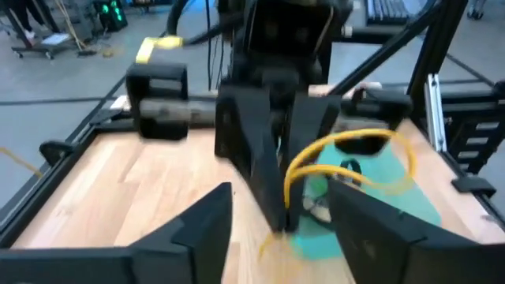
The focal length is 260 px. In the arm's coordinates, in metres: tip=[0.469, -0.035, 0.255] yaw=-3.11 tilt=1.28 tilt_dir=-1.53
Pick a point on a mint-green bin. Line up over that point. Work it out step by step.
Mint-green bin: pixel (314, 243)
Where the gripper would land: (278, 210)
Error right in the image ≈ 0.062 m
Error up in the image ≈ 0.126 m (measured parallel to the ground, though from here the point appears below the landing spot)
Image right, in the arm's axes = (cos(yaw), sin(yaw)) = (cos(-3.11), sin(-3.11)) = (-1.000, -0.032)
Image up, in the arm's axes = (-sin(yaw), cos(yaw)) = (0.032, -1.000)
Move = error right × image right + error up × image up = 0.062 × (-1.000, -0.032) + 0.126 × (0.032, -1.000) = (-0.058, -0.128) m
New position = tip + move = (0.469, -0.035) + (-0.058, -0.128) = (0.411, -0.163) m
Length of the move = √((-0.058)² + (-0.128)²) = 0.141 m
Already lined up (within 0.02 m)? 0.141 ≥ 0.02, so no
